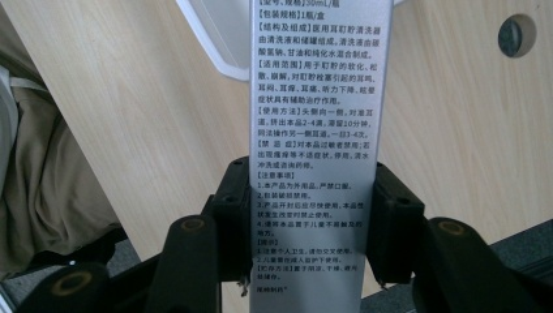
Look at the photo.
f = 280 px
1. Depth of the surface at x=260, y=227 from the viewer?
roughly 8.4 cm
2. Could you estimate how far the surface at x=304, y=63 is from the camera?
roughly 7.5 cm
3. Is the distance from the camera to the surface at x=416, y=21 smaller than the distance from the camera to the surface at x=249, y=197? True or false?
false
